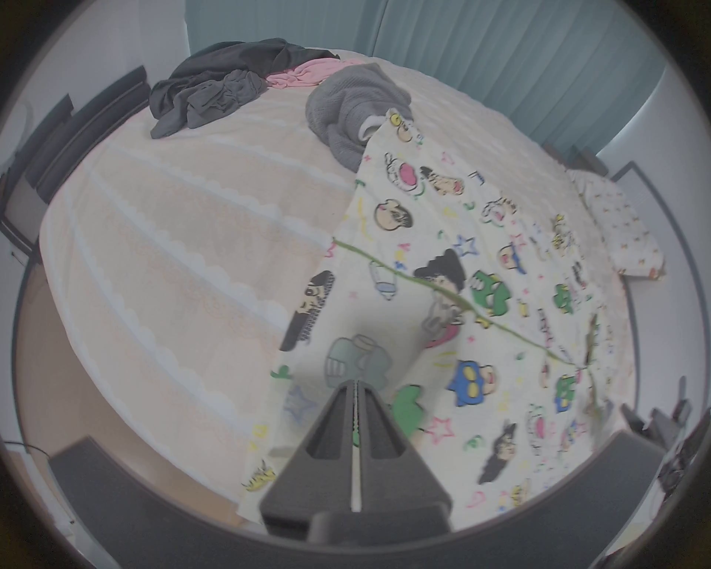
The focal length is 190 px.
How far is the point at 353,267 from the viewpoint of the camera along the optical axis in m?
0.158

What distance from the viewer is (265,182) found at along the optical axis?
18.1cm

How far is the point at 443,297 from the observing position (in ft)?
0.530

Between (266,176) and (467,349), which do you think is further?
(266,176)

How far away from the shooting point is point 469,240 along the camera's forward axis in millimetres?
183

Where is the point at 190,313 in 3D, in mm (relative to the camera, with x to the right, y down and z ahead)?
(-128, 23, 121)

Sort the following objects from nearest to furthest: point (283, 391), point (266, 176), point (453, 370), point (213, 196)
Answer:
point (283, 391) → point (453, 370) → point (213, 196) → point (266, 176)

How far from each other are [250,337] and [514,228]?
1.076ft

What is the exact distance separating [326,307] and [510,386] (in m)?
0.192

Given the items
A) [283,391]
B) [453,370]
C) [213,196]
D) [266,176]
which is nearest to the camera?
[283,391]

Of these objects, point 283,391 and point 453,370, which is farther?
point 453,370

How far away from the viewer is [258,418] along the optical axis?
4.13 inches

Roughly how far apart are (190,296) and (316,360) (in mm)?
114

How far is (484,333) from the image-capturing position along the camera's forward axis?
0.500ft

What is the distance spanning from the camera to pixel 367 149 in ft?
0.648

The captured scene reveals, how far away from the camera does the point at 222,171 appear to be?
17.8cm

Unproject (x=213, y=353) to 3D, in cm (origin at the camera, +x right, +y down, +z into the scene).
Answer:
(-10.2, 5.0, 11.5)

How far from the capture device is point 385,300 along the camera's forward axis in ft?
0.503

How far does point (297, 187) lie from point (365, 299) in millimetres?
138

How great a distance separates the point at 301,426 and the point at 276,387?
0.105 ft

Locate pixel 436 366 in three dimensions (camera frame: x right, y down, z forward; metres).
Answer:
(0.066, 0.066, 0.138)

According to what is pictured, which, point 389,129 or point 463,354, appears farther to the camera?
point 389,129

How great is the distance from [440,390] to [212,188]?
29.4cm
